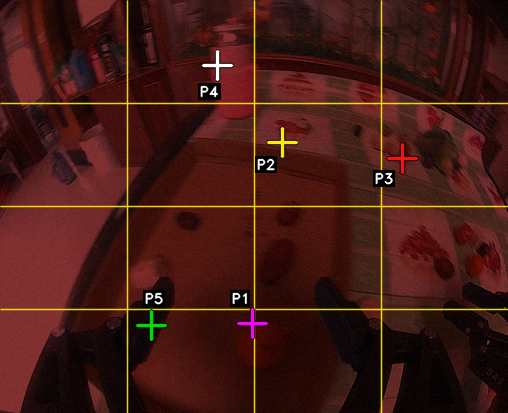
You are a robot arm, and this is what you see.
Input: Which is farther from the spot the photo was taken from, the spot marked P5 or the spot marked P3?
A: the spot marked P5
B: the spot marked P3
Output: B
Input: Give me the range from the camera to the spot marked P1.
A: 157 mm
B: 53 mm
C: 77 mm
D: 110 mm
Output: A
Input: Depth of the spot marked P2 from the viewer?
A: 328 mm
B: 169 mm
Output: A
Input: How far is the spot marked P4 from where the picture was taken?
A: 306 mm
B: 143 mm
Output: A
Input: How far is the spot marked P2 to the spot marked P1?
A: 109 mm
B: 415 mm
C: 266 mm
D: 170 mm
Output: C
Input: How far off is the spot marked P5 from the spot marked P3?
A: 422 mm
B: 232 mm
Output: A
